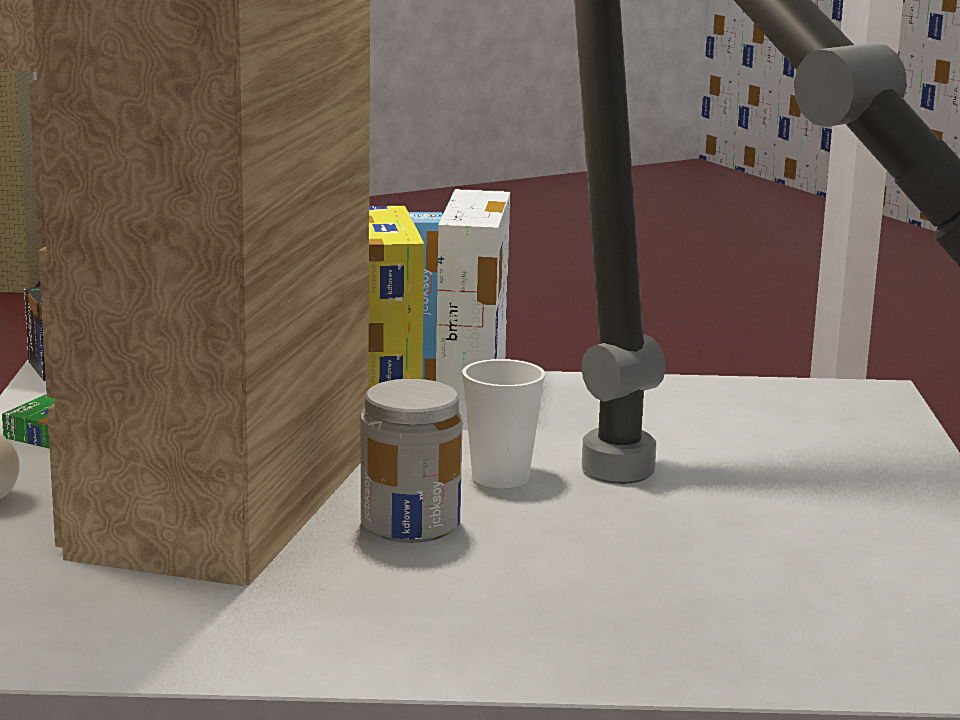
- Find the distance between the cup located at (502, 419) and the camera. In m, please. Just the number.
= 1.64
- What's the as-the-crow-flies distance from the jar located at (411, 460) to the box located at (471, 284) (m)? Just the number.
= 0.30
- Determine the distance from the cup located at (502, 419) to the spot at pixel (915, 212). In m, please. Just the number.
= 3.94
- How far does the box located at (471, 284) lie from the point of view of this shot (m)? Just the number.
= 1.77
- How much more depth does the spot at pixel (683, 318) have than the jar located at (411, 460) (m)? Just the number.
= 2.87
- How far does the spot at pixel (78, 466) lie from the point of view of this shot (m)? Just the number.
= 1.47
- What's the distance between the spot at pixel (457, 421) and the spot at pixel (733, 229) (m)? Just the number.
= 3.81
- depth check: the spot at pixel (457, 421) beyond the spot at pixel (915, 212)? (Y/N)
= N
